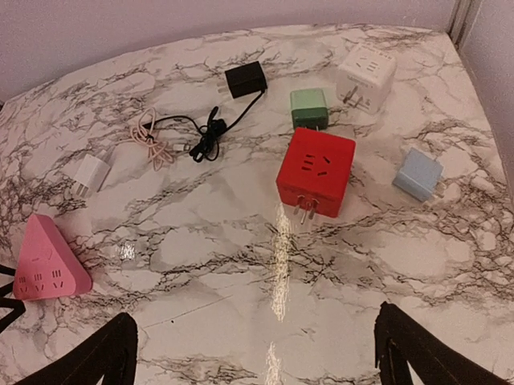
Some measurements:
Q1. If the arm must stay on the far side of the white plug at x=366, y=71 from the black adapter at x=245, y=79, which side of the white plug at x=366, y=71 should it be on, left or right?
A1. right

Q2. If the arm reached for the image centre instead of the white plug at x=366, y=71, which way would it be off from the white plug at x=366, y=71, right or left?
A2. left

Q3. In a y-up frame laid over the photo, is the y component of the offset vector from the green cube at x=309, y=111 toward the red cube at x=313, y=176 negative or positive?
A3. negative

